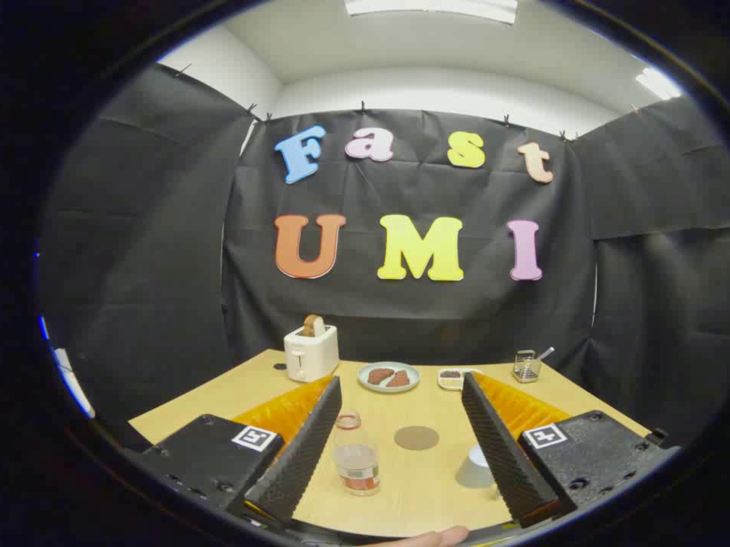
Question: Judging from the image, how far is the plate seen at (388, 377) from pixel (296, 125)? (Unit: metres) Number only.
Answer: 1.420

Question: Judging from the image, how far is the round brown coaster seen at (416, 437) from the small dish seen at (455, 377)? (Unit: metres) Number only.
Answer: 0.332

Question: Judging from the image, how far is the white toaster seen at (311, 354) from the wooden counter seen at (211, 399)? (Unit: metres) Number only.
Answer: 0.348

